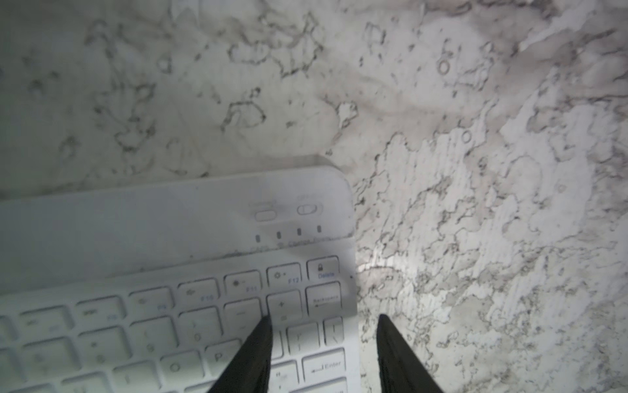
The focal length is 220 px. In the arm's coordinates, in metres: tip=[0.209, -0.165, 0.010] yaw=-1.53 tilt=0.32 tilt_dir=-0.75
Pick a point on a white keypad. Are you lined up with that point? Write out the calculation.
White keypad: at (284, 303)
Where the gripper would land: (320, 321)
Offset right in the picture ~ -0.016 m
Offset up in the picture ~ 0.012 m
Picture right, in the arm's axes = (cos(yaw), sin(yaw)) = (cos(-1.53), sin(-1.53)) = (0.041, -0.999)
Picture up, in the arm's axes = (-sin(yaw), cos(yaw)) = (0.999, 0.041)
Move = offset right * picture right + offset up * picture up = -0.016 * (0.041, -0.999) + 0.012 * (0.999, 0.041) = (0.011, 0.016) m
New position = tip + move = (0.209, -0.165) + (0.011, 0.016) = (0.220, -0.149) m
Length of the move = sqrt(0.011**2 + 0.016**2) = 0.019 m
Lined up (within 0.02 m)? 0.019 < 0.02, so yes
